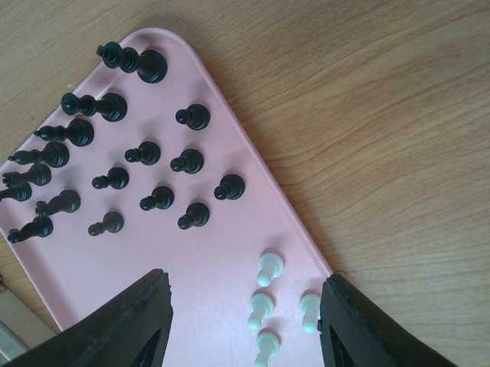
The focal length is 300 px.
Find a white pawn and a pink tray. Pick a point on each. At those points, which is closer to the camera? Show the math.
White pawn: pixel (271, 264), depth ≈ 18.1 cm
Pink tray: pixel (77, 271), depth ≈ 24.2 cm
Depths: 18.1 < 24.2
Closer: white pawn
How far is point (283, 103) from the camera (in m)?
0.170
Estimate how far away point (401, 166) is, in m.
0.158
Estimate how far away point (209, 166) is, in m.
0.188
